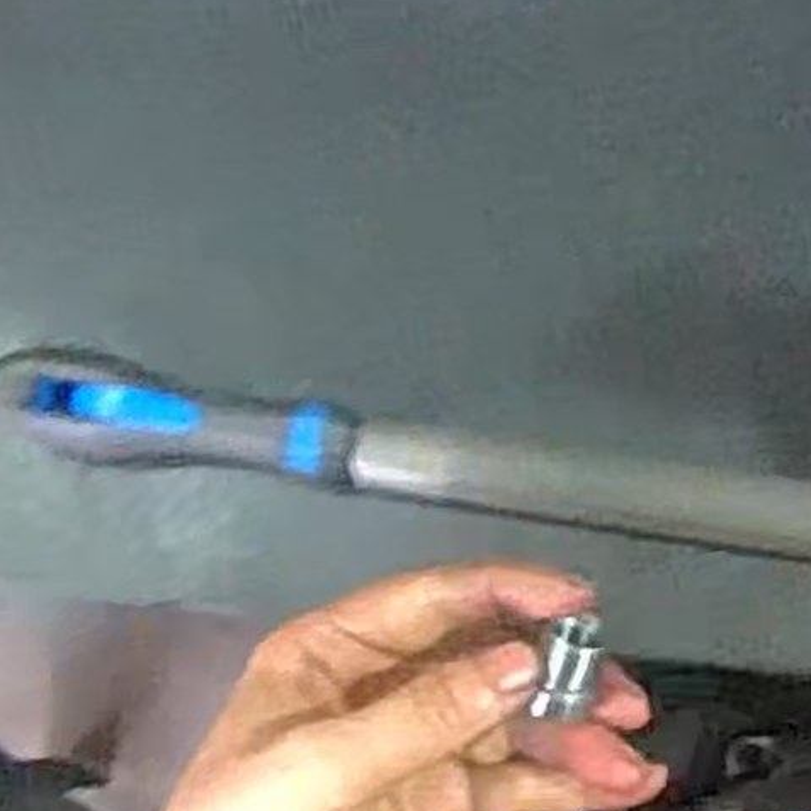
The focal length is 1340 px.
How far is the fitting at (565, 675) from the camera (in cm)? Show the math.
Edge pixels: (578, 614), (557, 723)
True size ≈ 2.8 cm
Size in the image = √((578 − 557)² + (723 − 614)²) = 111 px
Distance = focal length × true size ÷ size in the image = 1340 × 2.8 ÷ 111 = 33.8 cm
